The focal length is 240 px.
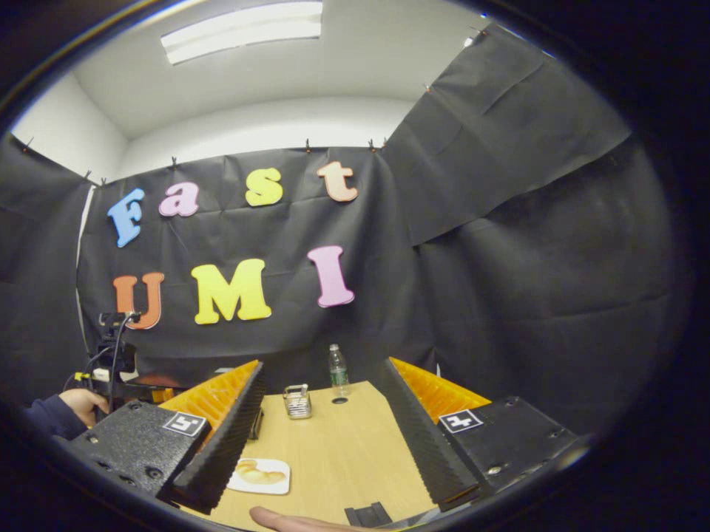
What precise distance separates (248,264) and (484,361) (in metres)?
1.120

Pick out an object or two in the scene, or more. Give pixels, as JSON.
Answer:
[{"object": "dark blue sleeve", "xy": [52, 417]}]

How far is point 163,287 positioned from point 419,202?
4.467 feet

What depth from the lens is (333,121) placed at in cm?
180.1

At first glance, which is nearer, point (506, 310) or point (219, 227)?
point (506, 310)

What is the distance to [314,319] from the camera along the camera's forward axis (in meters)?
0.985

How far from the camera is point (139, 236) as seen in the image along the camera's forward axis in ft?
2.879

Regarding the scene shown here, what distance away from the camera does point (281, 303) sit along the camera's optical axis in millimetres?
989

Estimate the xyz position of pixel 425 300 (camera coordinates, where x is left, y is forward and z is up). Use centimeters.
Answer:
(-34.9, 111.8, -18.6)

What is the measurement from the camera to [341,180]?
1.298 meters

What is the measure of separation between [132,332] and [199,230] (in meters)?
0.701

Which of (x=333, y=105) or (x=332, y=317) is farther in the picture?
(x=333, y=105)

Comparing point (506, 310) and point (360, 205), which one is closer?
point (506, 310)

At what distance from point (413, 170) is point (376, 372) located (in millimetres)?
1165

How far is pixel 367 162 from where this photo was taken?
139.4cm

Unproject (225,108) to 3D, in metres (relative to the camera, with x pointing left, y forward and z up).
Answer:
(1.344, 1.805, 2.039)

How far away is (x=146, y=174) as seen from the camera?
0.985 metres

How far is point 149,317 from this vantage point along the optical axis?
0.780 meters
